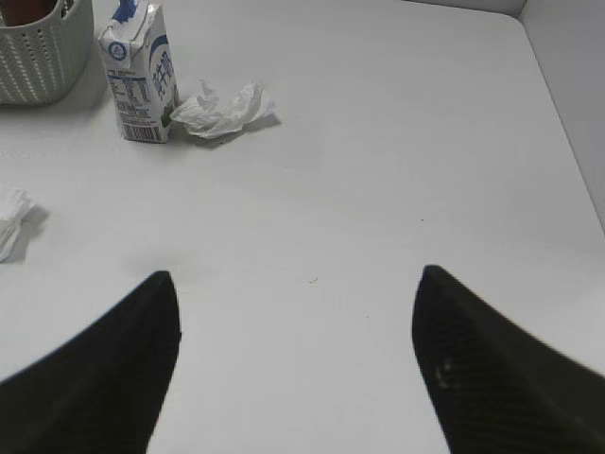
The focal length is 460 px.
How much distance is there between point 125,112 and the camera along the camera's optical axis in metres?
0.407

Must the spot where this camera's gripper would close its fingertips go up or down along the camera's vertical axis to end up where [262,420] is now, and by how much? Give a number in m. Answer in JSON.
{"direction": "down", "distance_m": 0.108}

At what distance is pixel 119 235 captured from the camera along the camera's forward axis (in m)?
0.369

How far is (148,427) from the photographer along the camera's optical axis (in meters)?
0.099

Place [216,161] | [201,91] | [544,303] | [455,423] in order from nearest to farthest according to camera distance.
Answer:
[455,423]
[544,303]
[216,161]
[201,91]

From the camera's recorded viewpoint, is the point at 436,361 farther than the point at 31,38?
No

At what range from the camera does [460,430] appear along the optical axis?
98 mm

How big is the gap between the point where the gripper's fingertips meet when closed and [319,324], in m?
0.227

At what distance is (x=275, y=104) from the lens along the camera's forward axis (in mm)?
484

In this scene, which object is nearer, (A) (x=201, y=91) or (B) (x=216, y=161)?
(B) (x=216, y=161)

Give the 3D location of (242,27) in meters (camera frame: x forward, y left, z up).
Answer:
(0.562, 0.075, 0.220)

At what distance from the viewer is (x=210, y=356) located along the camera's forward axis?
31.8 cm

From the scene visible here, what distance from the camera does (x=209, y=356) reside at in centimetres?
31.8

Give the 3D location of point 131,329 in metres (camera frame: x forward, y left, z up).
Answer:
(0.088, 0.033, -0.023)

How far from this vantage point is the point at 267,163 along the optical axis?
0.433m

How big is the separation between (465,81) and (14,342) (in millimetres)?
503

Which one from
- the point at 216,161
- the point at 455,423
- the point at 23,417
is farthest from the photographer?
the point at 216,161

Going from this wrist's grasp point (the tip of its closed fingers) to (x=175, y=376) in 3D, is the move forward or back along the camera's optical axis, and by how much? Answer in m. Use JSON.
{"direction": "forward", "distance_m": 0.187}

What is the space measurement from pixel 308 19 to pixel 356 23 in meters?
0.062

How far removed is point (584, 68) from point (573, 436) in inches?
20.80

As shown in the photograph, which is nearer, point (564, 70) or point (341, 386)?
point (341, 386)

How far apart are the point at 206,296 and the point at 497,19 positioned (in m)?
0.546

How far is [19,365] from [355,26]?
1.656 feet

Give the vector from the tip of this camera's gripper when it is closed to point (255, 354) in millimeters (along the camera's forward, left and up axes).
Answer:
(201, 33, -75)

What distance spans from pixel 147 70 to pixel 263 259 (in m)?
0.180

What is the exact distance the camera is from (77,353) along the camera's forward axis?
0.080 metres

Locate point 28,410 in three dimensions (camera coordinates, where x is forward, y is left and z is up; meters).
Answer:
(0.063, 0.037, -0.027)
